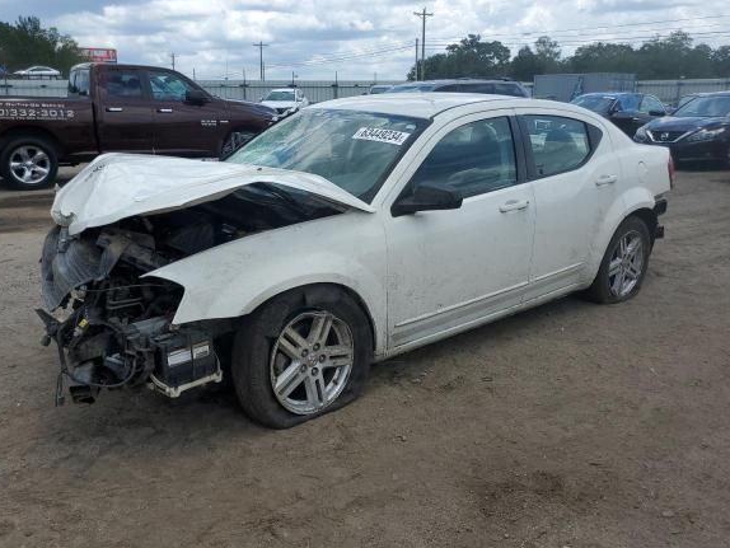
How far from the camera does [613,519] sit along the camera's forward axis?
3.07 meters

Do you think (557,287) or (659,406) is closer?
(659,406)

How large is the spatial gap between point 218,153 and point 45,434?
9175 mm

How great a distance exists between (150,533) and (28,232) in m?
6.37

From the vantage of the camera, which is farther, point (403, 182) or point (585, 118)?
point (585, 118)

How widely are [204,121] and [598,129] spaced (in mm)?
8168

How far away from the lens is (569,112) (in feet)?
17.5

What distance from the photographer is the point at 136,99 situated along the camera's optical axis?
38.3 feet

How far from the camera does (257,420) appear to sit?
3709 millimetres

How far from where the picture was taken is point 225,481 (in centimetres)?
332

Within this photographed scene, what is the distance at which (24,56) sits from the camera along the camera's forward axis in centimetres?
6425

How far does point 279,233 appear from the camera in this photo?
145 inches

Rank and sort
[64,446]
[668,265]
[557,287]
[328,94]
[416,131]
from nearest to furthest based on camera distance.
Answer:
[64,446], [416,131], [557,287], [668,265], [328,94]

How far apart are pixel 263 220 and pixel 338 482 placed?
1.49 m

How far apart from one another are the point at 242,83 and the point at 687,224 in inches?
1423

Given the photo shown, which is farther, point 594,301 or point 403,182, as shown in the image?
point 594,301

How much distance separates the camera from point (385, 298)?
401 cm

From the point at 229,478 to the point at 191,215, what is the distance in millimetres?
1578

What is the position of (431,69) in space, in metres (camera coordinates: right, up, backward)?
(6.47, 19.88, -69.23)

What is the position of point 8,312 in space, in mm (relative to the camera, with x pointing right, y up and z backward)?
(-2770, -296, -5511)

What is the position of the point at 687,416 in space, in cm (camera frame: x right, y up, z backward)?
(178, -79, -399)

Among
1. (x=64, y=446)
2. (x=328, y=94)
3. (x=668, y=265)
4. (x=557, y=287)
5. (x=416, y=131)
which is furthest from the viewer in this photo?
(x=328, y=94)

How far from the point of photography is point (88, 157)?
11413mm
